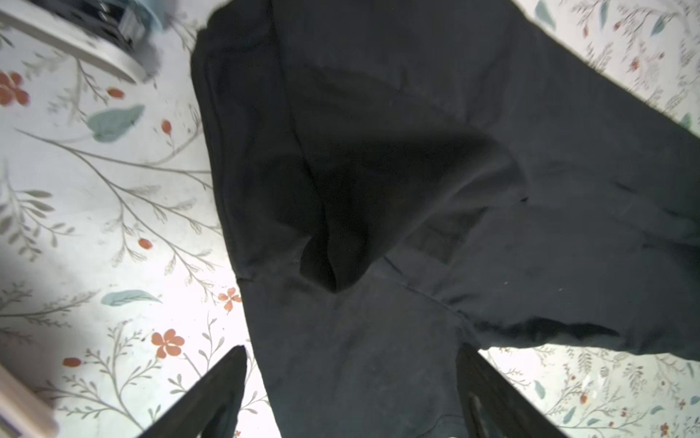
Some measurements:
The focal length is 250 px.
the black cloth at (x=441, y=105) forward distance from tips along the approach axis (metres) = 0.164
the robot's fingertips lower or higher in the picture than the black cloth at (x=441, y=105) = lower
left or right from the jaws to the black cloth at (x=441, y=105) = right
